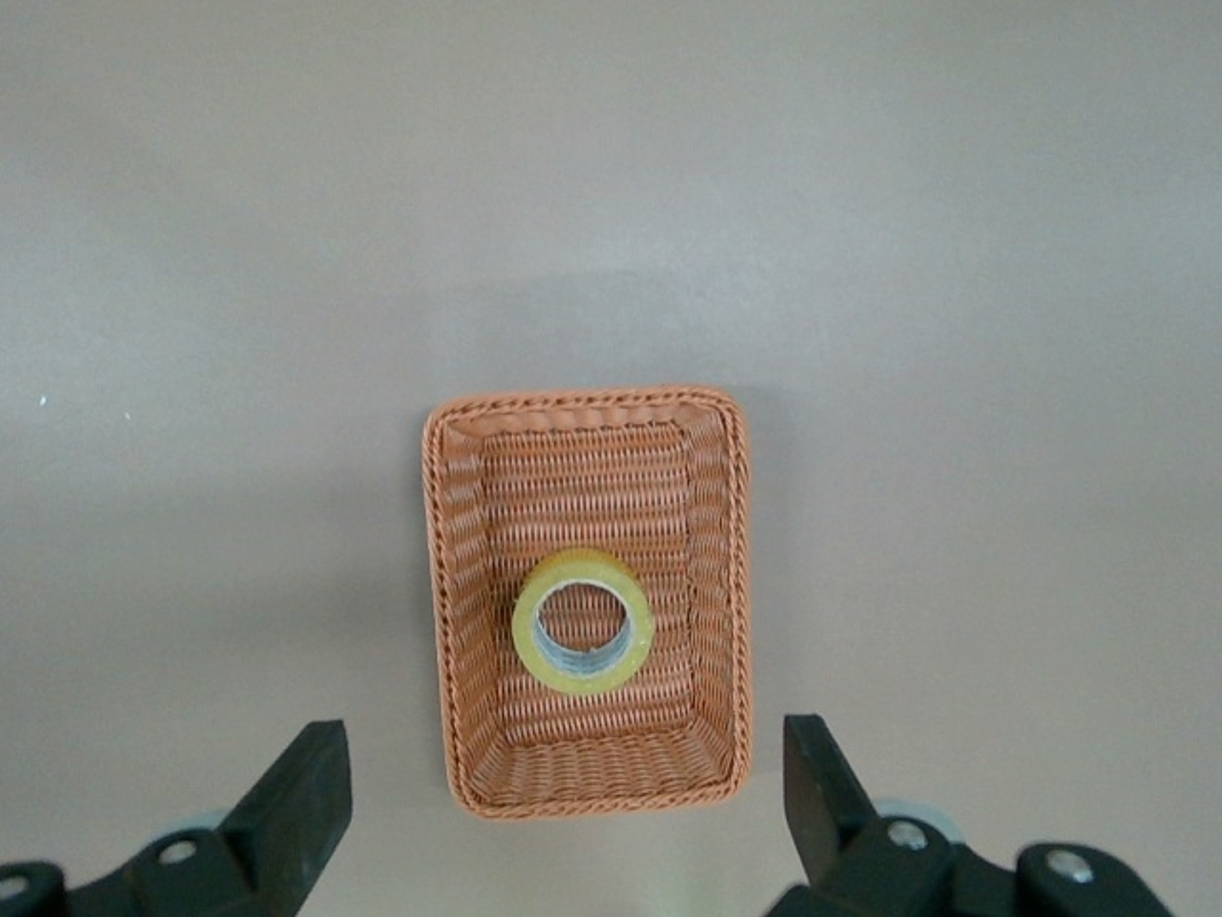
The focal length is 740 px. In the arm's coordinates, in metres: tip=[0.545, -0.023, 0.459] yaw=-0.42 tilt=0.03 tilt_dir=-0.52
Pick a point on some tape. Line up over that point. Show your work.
Tape: at (596, 669)
Spot straight below the gripper: (583, 469)
Gap right in the image ≈ 0.009 m
Gap up in the image ≈ -0.159 m
Image right, in the arm's axes = (cos(yaw), sin(yaw)) = (cos(-0.42), sin(-0.42)) = (0.913, -0.408)
Image up, in the arm's axes = (-sin(yaw), cos(yaw)) = (0.408, 0.913)
Move = gap right · image right + gap up · image up = 0.009 · (0.913, -0.408) + (-0.159) · (0.408, 0.913) = (-0.057, -0.149) m
New position = tip + move = (0.545, -0.023) + (-0.057, -0.149) = (0.488, -0.172) m
Length of the move = √((-0.057)² + (-0.149)²) = 0.160 m
Lined up already (within 0.02 m)? 0.160 ≥ 0.02, so no
